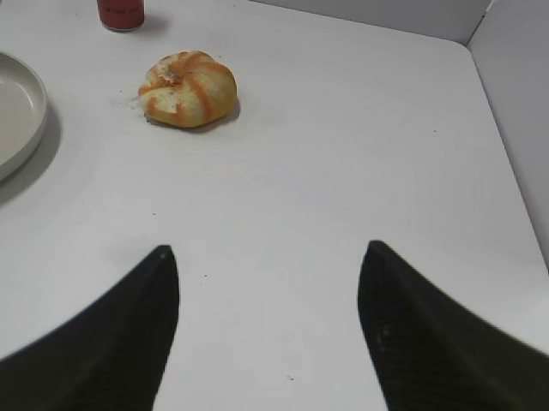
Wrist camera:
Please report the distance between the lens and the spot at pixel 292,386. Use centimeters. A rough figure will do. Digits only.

27

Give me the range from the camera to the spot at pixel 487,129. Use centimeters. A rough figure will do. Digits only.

45

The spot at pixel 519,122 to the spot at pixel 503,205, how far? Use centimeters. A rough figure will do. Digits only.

10

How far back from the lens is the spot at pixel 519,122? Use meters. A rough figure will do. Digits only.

0.42

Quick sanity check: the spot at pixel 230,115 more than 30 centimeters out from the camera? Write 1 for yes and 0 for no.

1

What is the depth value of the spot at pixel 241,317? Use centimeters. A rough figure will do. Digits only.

29

